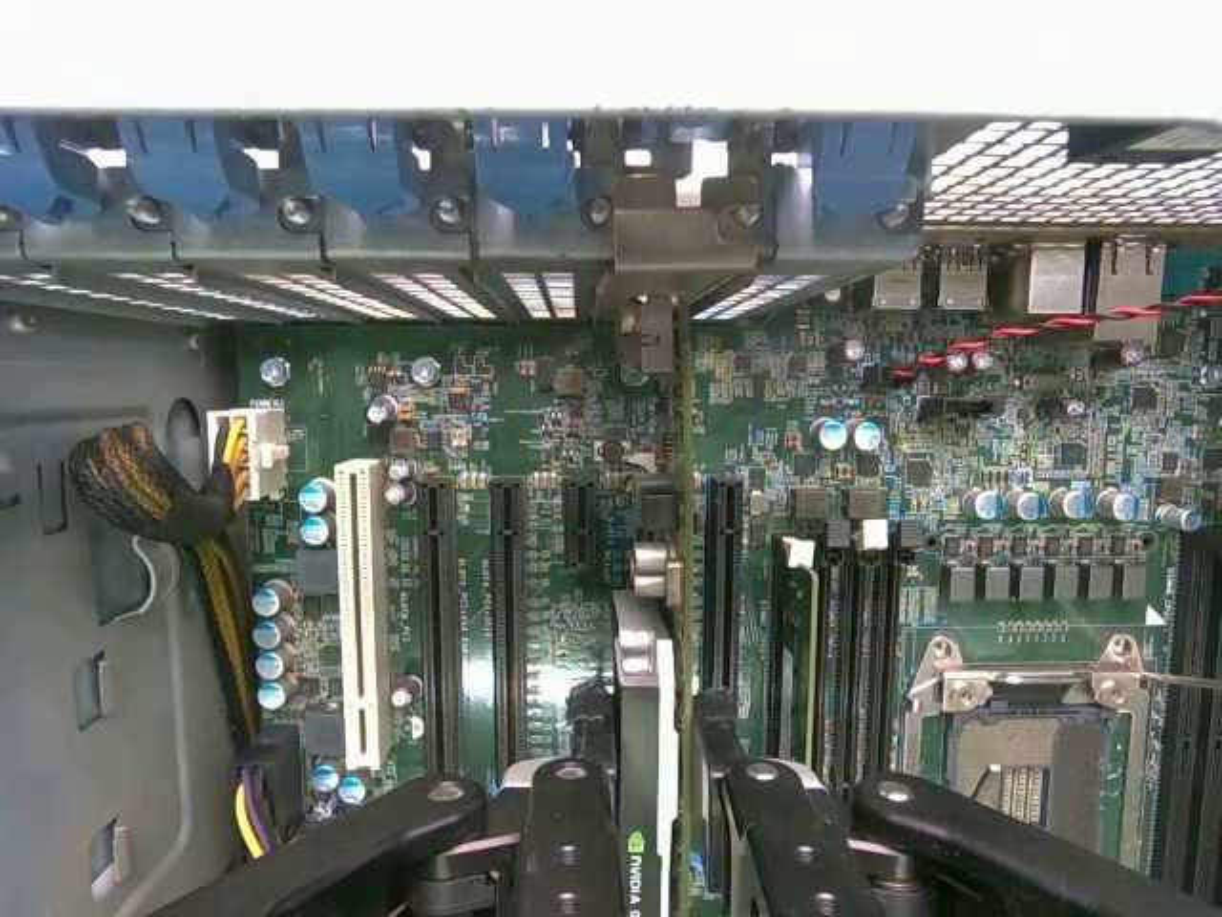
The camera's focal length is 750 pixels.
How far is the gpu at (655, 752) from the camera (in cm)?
13.5
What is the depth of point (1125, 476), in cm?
22.1
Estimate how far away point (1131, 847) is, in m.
0.23
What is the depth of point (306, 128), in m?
0.09
